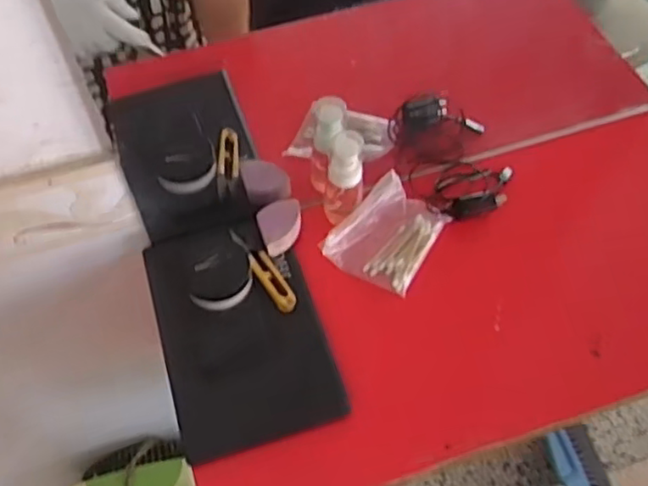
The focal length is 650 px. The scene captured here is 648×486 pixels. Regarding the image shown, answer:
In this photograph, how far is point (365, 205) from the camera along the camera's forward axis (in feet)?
2.208

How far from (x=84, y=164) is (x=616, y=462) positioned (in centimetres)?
124.9

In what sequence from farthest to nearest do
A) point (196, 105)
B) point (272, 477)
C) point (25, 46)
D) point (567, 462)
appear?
point (567, 462) > point (196, 105) > point (272, 477) > point (25, 46)

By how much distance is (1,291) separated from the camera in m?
0.675

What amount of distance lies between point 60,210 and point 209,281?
0.500 ft

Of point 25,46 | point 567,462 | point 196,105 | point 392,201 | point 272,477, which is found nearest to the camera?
point 25,46

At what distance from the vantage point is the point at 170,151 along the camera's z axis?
0.690 m

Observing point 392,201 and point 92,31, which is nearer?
point 392,201

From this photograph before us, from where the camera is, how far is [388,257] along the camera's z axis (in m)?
0.662

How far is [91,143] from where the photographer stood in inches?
21.56

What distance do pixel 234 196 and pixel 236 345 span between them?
17.3cm

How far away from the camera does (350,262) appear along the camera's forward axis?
666 mm

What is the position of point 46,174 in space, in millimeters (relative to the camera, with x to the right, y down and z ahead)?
(-242, -60, 555)

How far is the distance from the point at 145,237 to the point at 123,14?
363 mm

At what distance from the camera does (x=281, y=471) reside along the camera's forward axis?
0.566 meters

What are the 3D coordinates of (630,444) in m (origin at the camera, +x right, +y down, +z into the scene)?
(0.634, 0.416, 1.375)

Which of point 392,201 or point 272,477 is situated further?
point 392,201

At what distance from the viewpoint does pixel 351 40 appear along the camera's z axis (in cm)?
81.9

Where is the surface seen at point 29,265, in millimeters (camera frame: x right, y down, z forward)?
(-299, 23, 646)

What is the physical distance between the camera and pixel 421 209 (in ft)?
2.272

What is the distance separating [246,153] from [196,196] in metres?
0.094

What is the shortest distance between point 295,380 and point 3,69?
1.156ft

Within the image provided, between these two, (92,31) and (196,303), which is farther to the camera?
(92,31)
